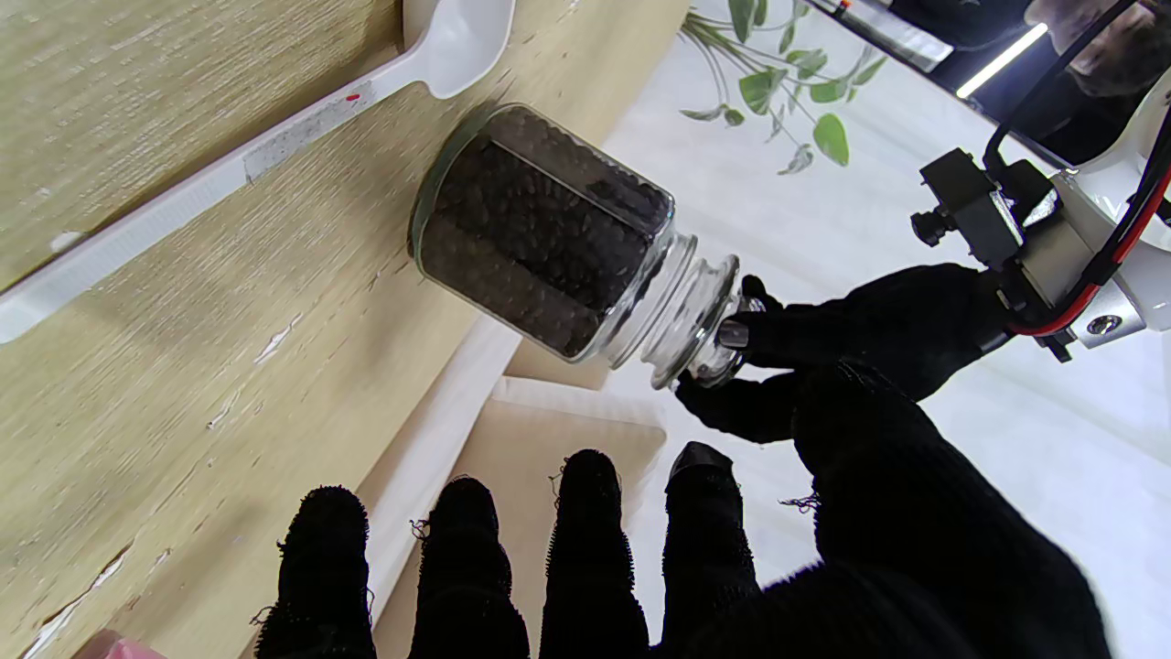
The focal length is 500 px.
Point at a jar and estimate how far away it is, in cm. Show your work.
Position in the image: (546, 239)
Edge pixels: (433, 165), (714, 334)
Size in pixels = sqrt((714 - 433)**2 + (334 - 165)**2) = 328 px
Actual size ~ 17.4 cm
Depth = focal length * actual size / size in pixels = 500 * 17.4 / 328 = 26.5 cm
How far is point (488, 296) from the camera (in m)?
0.272
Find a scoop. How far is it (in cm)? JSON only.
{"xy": [457, 42], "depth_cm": 17.8}
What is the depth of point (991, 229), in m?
0.215
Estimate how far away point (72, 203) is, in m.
0.103
